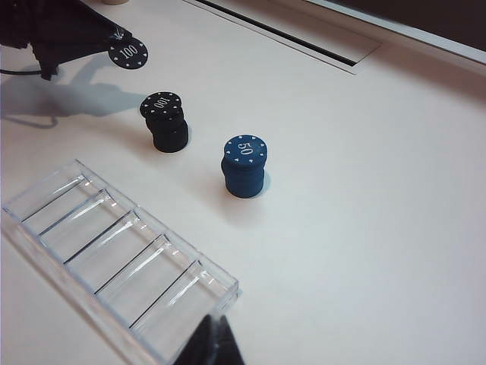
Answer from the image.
From the image, the width of the small round black poker chip @ 129,55 is estimated at 1.5 in.
In this image, the depth of the small round black poker chip @ 129,55 is roughly 14.2 in.
